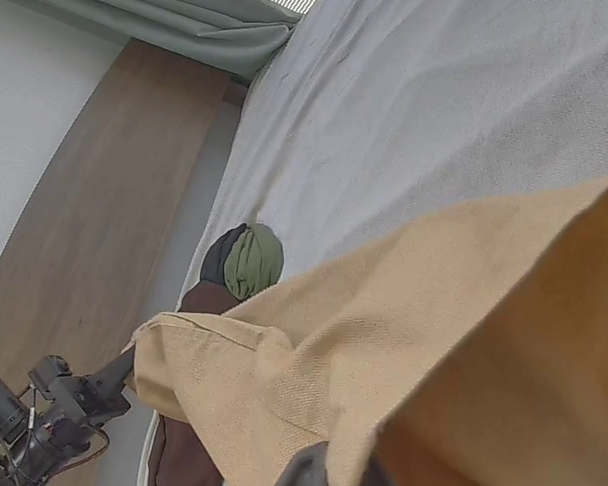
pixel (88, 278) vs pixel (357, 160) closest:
Pixel (357, 160).
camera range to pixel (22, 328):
34.5 inches.
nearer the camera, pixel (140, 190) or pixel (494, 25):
Pixel (494, 25).
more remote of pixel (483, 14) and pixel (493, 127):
Pixel (483, 14).
